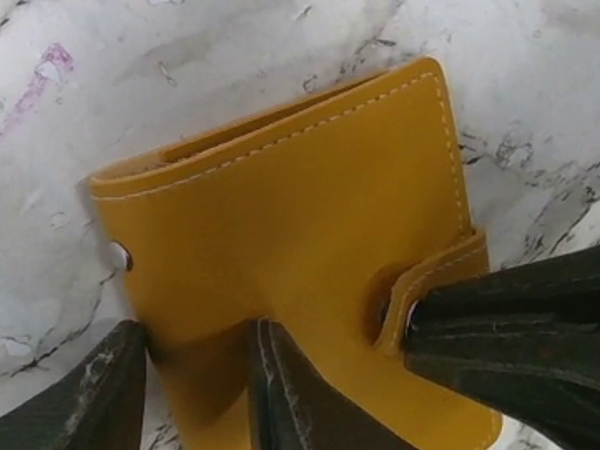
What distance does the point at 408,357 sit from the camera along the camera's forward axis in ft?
0.512

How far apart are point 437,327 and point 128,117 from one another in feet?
0.251

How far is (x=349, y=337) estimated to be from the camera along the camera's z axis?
16.0 centimetres

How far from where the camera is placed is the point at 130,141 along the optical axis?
0.461ft

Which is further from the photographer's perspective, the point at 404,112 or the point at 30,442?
the point at 404,112

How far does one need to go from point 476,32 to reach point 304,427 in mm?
118

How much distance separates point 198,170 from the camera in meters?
0.136

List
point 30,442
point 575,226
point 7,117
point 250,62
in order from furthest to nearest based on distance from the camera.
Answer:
point 575,226 > point 250,62 > point 7,117 > point 30,442

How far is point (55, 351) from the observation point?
0.471 feet

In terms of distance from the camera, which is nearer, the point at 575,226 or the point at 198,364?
the point at 198,364

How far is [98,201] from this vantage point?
0.137 m

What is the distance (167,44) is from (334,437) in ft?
0.283

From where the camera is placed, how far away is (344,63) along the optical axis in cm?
15.9

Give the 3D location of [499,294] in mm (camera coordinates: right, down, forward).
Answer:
(38, 13, 141)

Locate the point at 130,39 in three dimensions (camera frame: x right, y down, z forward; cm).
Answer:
(-3.3, -3.5, 13.5)

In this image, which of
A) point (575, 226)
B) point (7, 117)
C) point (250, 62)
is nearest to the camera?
point (7, 117)

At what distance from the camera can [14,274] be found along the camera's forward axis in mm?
136

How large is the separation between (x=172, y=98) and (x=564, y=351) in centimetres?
8.6

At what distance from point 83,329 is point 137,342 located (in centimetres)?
2.2

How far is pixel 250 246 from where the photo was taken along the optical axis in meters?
0.144

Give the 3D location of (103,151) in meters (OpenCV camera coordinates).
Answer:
(-0.039, -0.014, 0.138)
